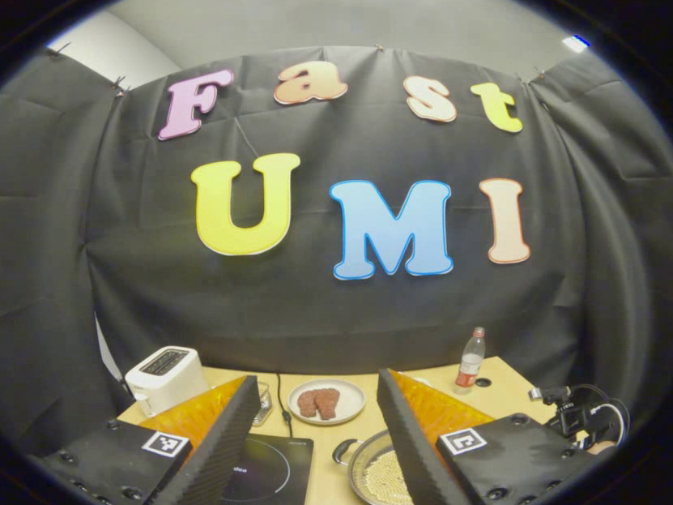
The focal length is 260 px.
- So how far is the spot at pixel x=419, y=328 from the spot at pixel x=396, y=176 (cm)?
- around 57 centimeters
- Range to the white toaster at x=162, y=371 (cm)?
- around 49 centimeters
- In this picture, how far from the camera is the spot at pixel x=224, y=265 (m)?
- around 0.77 meters
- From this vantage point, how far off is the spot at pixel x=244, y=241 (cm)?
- around 77 centimeters
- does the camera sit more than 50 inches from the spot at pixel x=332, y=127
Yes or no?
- no
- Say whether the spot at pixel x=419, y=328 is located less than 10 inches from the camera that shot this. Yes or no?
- no
